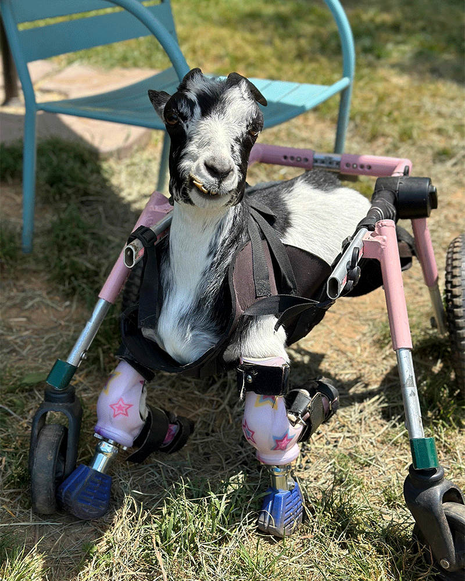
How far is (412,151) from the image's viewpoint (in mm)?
4324

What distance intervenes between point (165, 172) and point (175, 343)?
1.88m

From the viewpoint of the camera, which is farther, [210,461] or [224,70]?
[224,70]

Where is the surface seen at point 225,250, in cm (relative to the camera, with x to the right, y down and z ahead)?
(-2, -11, 174)

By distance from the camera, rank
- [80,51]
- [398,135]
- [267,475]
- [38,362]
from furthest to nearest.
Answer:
[80,51], [398,135], [38,362], [267,475]

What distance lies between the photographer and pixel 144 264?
2021 mm

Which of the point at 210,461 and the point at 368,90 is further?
the point at 368,90

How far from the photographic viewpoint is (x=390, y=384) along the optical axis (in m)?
2.56

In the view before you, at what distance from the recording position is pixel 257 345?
68.8 inches

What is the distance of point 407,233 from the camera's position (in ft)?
7.59

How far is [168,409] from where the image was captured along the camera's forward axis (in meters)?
2.41

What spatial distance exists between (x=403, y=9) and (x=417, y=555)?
662cm

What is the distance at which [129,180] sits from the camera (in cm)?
391

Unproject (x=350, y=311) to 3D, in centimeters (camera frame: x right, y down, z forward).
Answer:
(57, 10, 302)

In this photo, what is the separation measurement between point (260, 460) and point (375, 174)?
4.05 ft

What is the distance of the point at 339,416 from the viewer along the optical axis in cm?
240

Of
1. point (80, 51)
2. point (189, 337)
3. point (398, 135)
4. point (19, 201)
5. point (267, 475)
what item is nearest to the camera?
point (189, 337)

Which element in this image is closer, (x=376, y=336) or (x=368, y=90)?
(x=376, y=336)

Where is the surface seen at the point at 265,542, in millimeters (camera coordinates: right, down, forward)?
(99, 762, 1875)

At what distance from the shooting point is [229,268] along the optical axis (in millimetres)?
1713

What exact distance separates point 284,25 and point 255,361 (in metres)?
5.57

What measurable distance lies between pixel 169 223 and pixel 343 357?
3.79ft

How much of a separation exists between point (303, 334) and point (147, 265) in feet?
1.84
